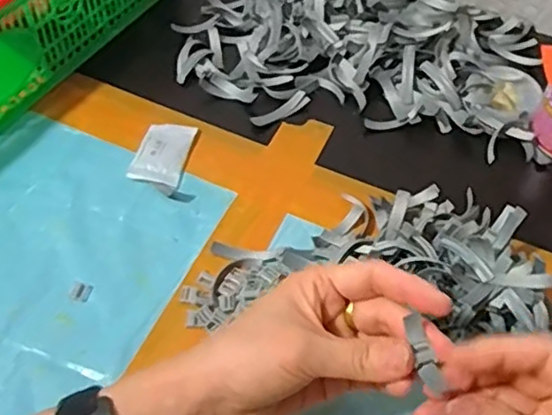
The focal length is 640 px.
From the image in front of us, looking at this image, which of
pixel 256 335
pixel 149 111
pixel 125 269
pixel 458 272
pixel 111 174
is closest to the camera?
pixel 256 335

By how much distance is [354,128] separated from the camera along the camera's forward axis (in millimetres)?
545

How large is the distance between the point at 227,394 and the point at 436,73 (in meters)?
0.357

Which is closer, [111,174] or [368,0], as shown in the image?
[111,174]

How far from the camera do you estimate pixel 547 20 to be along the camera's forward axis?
614 mm

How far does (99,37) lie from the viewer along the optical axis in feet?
2.007

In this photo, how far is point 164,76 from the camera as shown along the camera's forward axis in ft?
1.912

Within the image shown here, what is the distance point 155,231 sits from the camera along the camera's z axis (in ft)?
1.559

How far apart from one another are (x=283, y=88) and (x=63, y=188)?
0.674 ft

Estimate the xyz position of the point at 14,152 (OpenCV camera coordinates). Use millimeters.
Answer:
(-209, -44, 524)

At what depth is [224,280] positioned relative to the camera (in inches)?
17.50

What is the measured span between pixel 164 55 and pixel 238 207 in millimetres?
192

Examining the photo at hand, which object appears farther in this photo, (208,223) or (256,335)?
(208,223)

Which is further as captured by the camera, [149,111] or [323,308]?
[149,111]

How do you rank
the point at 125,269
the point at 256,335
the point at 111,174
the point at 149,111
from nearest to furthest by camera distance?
the point at 256,335, the point at 125,269, the point at 111,174, the point at 149,111

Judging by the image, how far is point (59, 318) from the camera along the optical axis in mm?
432

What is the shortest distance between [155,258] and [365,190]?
164 mm

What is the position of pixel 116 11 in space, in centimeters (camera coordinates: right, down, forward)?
(-15.3, -18.7, 62.0)

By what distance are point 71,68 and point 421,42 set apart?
318 millimetres

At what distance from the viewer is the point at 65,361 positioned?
0.416 metres

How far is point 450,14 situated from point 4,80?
0.390m

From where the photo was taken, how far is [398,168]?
534 millimetres

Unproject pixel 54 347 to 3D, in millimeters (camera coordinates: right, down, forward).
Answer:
(-142, 90, 421)
